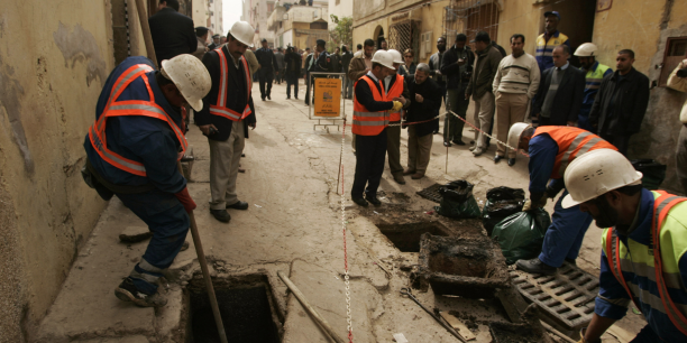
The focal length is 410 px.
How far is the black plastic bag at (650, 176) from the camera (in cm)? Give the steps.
Opposite edges: (633, 165), (666, 165)
Physical size ≈ 31.5 cm
Size in pixels = 666 - 633 = 33 px
Depth = focal length × physical size / size in pixels = 410 × 31.5 / 33 = 391.4 cm
